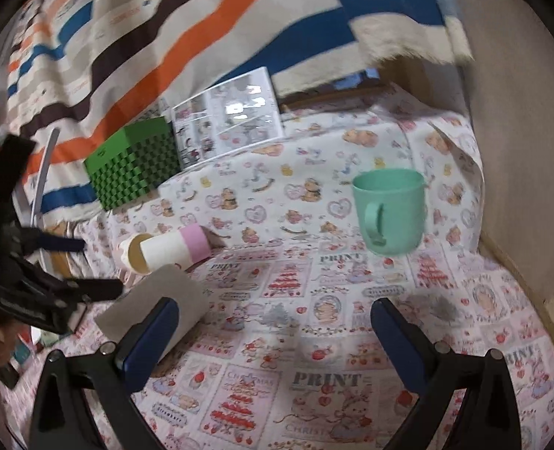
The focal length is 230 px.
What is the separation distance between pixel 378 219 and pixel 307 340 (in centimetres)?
13.3

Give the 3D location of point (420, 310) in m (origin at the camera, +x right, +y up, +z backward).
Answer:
(0.133, -0.078, -0.170)

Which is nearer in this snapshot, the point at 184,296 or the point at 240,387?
the point at 240,387

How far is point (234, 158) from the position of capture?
32.9 centimetres

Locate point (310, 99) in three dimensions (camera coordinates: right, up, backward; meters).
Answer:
(0.062, 0.233, -0.374)

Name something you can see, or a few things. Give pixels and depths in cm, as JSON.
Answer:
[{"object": "mint-green cup", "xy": [390, 211], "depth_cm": 21.2}]

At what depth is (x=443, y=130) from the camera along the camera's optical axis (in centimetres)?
22.3

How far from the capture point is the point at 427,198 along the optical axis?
0.28m

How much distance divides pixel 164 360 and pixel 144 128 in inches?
15.14

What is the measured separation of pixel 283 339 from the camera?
19.3cm

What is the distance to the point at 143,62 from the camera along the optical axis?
1.133 ft

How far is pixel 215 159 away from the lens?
0.39 m

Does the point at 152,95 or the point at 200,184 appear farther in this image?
the point at 152,95

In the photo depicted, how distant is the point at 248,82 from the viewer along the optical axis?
15.03 inches

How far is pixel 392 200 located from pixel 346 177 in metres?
0.10

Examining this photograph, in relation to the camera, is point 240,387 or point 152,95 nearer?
point 240,387

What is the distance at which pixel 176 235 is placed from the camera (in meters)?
0.34

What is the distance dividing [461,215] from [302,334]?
31.1 centimetres
